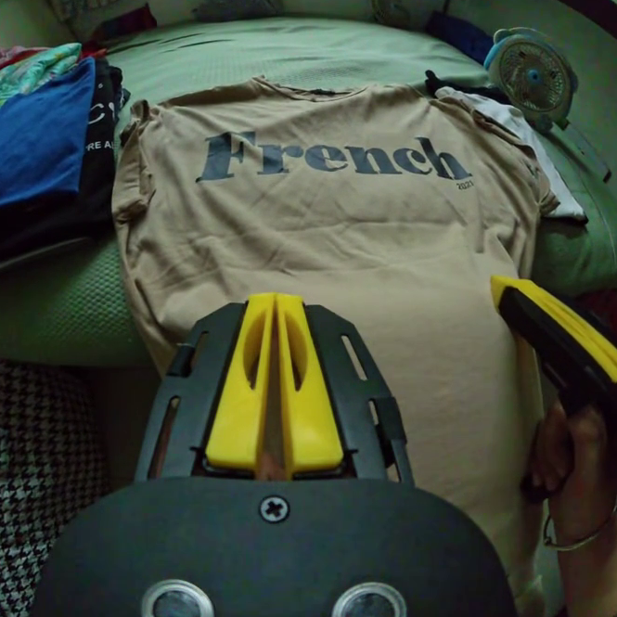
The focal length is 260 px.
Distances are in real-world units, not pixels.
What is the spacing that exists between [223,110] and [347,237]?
40.2 cm

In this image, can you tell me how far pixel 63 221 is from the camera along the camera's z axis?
0.874 feet

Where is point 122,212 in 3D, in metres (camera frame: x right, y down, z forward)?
(-0.282, -0.151, 0.318)

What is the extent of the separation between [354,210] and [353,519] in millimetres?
387

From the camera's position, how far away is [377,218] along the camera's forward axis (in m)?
0.375

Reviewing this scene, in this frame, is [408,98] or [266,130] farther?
[408,98]

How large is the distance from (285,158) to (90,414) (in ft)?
3.219

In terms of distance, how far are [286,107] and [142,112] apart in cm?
31.0

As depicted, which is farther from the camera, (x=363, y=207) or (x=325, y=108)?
(x=325, y=108)

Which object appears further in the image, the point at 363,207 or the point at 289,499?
the point at 363,207

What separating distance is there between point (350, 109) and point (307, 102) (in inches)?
3.74

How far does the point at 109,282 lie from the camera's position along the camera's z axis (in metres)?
0.313

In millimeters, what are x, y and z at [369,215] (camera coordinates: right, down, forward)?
(94, -139, 375)

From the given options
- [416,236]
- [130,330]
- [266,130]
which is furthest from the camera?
[266,130]

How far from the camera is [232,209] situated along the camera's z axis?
36.0cm

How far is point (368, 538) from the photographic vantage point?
0.043 metres

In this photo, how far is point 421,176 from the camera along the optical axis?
42.2 cm

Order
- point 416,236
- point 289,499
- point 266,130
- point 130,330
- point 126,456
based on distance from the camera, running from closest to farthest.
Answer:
point 289,499
point 130,330
point 416,236
point 266,130
point 126,456

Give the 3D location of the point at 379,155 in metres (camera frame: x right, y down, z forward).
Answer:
(0.139, -0.287, 0.439)

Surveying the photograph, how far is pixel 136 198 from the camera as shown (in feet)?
1.094

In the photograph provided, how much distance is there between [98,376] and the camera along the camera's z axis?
2.487 ft

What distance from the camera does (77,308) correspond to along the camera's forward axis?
299 millimetres

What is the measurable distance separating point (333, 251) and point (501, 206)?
367 millimetres
